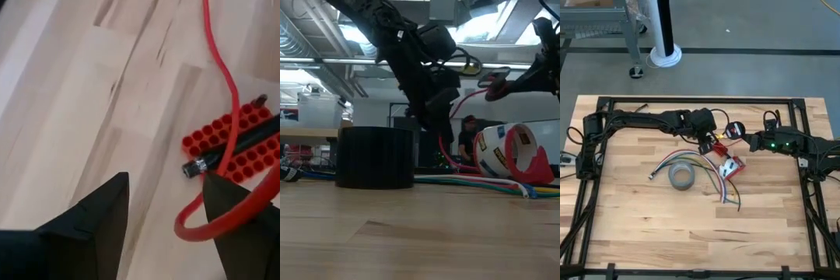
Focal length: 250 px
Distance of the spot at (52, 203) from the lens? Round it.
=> ~7 in.
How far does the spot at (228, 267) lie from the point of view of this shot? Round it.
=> ~3 in.
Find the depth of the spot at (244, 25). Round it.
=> ~8 in.
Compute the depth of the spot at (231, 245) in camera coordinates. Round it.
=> ~3 in.
